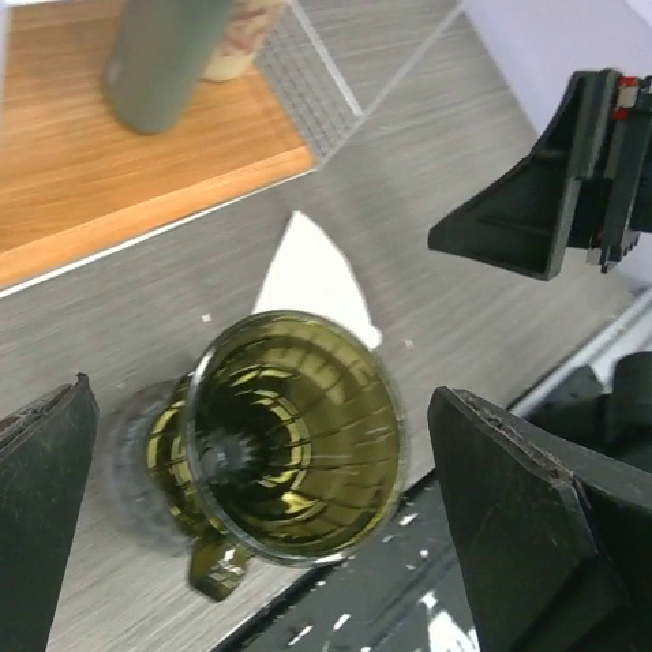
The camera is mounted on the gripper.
* **lateral gap from the fingertips to the green tumbler near (x=171, y=30):** Left: 60 mm.
* **the green tumbler near (x=171, y=30) along-axis offset from the gripper tips:** 283 mm.
